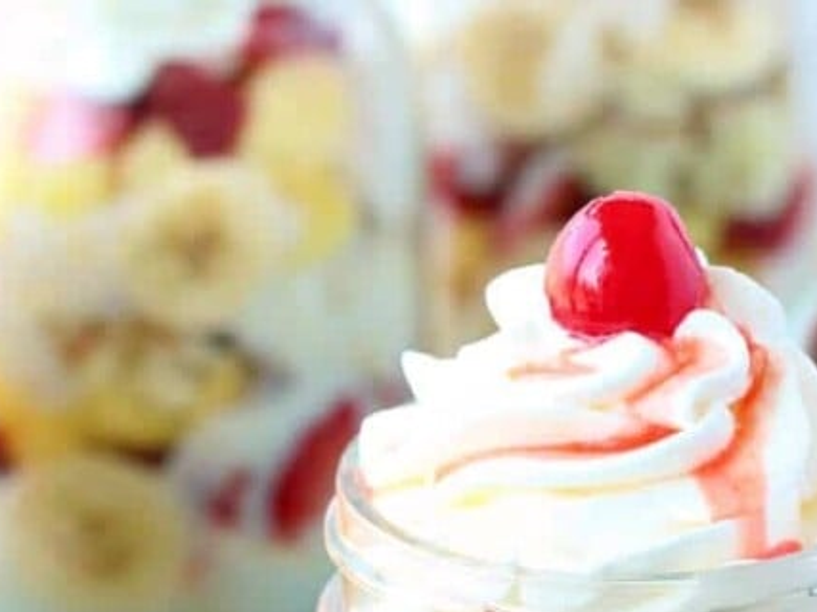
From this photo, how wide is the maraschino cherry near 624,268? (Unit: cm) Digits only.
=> 1.7
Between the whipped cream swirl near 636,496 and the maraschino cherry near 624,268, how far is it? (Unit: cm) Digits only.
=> 2.6
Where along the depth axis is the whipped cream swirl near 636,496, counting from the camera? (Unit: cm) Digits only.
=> 43.8
